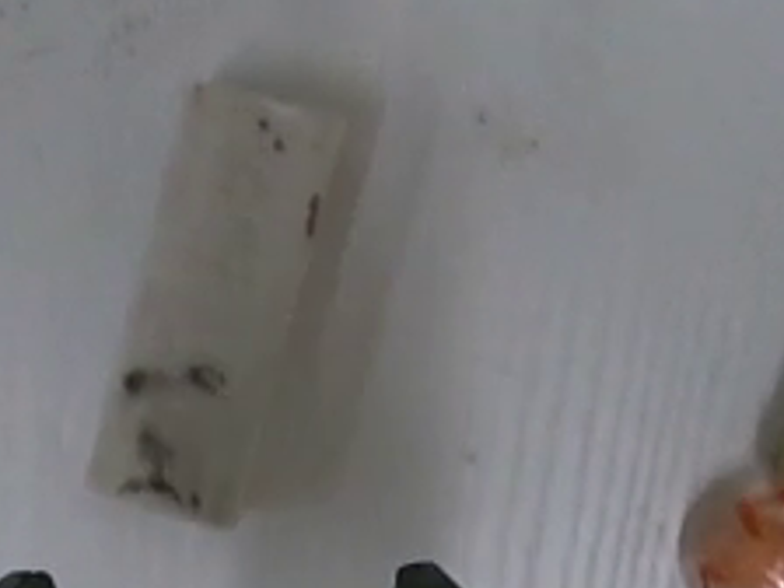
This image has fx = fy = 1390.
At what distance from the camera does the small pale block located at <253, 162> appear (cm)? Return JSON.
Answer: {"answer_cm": 17.2}
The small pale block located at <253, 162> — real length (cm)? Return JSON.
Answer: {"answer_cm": 5.3}
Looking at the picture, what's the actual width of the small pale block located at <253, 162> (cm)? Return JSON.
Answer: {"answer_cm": 2.0}
